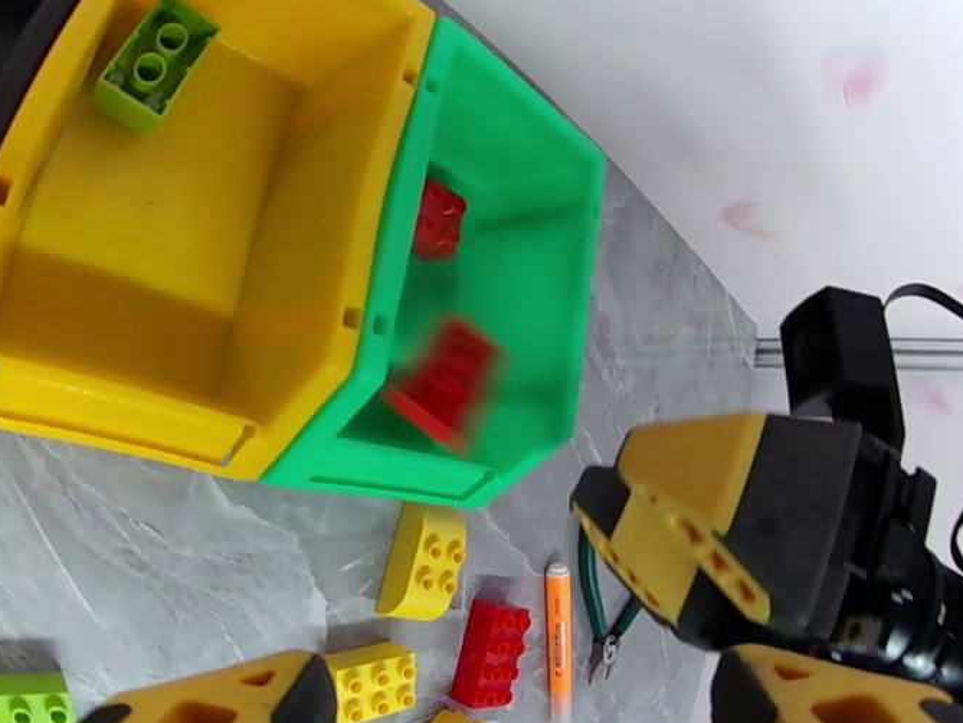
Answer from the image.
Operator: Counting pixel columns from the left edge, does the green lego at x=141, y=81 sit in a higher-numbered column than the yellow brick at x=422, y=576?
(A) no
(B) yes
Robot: A
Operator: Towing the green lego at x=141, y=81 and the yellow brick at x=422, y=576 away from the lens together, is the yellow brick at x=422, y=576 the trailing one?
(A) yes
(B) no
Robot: B
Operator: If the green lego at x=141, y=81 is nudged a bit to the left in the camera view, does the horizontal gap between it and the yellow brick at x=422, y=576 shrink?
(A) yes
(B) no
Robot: B
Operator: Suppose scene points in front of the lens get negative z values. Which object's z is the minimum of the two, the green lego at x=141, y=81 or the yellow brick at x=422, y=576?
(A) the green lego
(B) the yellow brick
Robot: B
